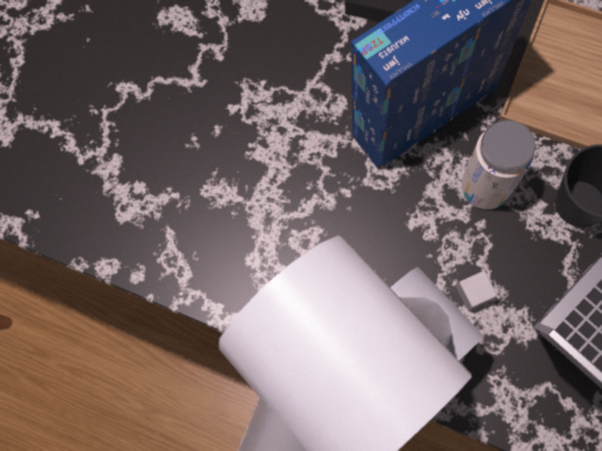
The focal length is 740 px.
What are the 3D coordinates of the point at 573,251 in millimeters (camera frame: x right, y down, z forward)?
(338, 32, 919)

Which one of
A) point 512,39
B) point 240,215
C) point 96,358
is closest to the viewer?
point 512,39

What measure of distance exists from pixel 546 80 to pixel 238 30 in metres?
0.422

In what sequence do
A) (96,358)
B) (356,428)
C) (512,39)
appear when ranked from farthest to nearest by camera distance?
1. (96,358)
2. (512,39)
3. (356,428)

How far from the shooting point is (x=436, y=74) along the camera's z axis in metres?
0.789

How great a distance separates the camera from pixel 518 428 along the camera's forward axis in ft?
2.850

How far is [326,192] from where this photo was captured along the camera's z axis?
962 mm

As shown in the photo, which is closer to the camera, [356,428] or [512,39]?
[356,428]

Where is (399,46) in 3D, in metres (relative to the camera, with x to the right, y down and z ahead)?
(0.097, -0.177, 0.732)

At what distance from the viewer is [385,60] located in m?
0.729

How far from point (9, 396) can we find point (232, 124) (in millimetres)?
992

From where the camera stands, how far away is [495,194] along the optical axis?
34.40 inches

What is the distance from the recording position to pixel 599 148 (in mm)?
860

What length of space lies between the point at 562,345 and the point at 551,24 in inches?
19.32

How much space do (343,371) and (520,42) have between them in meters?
0.765

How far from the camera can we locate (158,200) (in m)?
0.975

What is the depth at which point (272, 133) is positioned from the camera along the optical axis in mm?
989

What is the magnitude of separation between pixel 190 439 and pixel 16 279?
549mm

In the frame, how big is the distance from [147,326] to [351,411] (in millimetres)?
1361

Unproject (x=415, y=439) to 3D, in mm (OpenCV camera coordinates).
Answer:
(240, 449, 1554)

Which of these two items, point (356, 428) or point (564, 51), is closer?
point (356, 428)

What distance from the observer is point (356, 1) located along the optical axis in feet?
3.251

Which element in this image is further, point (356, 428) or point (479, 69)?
point (479, 69)
